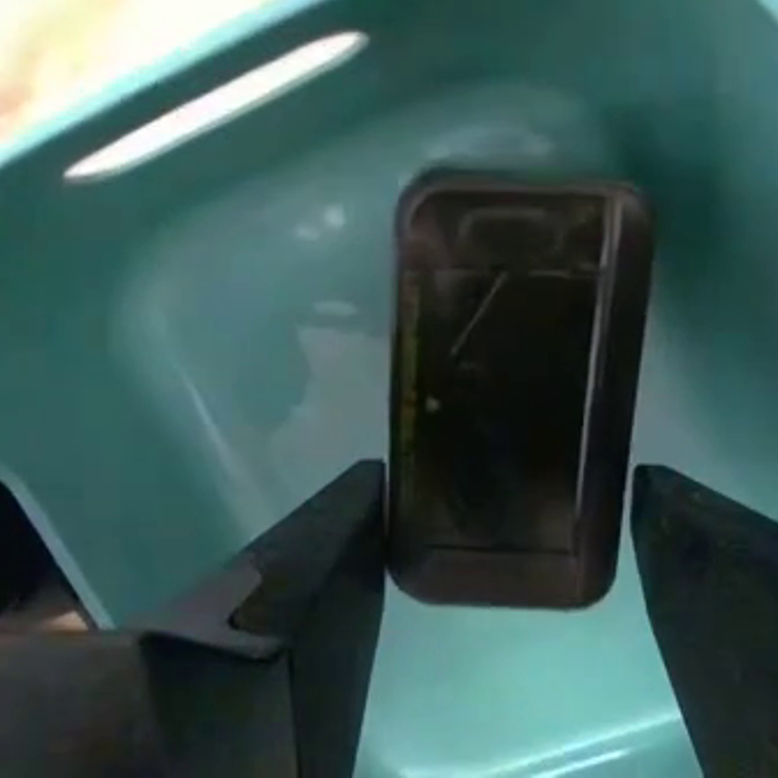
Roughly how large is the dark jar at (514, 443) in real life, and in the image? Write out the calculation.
True span ≈ 5.6 cm
Edges: (507, 607), (526, 184)
Apparent span = √((526 − 507)² + (607 − 184)²) = 423 px
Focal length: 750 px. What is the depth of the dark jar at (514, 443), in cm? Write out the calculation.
Distance from the camera = focal length × true span / apparent span = 750 × 5.6 / 423 = 9.9 cm
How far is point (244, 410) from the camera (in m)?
0.182
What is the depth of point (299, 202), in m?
0.166
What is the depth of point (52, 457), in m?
0.151
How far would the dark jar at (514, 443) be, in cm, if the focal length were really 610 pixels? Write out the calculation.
Distance from the camera = focal length × true span / apparent span = 610 × 5.6 / 423 = 8.1 cm
